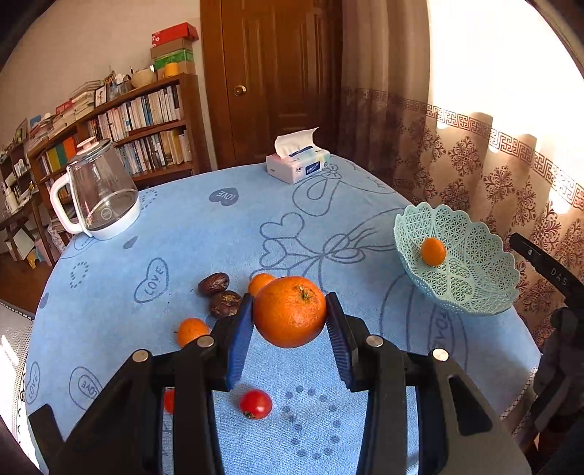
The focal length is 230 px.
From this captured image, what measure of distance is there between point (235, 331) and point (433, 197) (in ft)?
2.77

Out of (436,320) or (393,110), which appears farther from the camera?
(393,110)

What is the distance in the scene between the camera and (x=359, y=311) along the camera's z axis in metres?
0.24

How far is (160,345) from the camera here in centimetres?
21.0

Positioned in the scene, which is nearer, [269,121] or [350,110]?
[350,110]

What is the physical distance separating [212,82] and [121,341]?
4.539 feet

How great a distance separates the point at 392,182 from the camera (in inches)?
40.23

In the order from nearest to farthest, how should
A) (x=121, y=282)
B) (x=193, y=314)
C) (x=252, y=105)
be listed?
1. (x=193, y=314)
2. (x=121, y=282)
3. (x=252, y=105)

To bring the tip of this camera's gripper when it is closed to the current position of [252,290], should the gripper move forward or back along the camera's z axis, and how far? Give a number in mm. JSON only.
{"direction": "forward", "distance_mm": 109}

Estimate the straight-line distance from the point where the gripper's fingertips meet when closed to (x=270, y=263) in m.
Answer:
0.18

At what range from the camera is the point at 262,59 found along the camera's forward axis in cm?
98.7

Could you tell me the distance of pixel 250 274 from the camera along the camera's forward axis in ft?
0.97

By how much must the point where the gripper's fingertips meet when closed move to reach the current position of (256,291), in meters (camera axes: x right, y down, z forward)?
(-0.036, 0.019, 0.106)

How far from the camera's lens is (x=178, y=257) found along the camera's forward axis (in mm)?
319

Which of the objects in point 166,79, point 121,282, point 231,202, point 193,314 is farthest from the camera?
point 166,79

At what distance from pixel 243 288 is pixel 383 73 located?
101.1 centimetres

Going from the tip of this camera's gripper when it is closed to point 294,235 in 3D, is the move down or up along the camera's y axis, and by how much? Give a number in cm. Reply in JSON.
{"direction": "up", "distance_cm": 4.3}

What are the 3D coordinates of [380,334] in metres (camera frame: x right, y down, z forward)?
(0.100, 0.103, 0.219)

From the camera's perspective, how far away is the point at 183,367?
61mm

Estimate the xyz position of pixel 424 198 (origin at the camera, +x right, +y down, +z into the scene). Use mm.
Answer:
(503, -160, 725)

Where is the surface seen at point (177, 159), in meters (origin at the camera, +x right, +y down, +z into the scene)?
(-0.648, -0.468, 1.115)

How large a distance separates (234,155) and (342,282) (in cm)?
131.2

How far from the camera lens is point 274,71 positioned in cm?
104.9

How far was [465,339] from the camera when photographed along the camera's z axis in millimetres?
188

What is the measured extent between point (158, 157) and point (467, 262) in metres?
1.48

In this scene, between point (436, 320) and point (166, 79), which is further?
point (166, 79)

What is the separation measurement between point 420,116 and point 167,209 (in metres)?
1.02
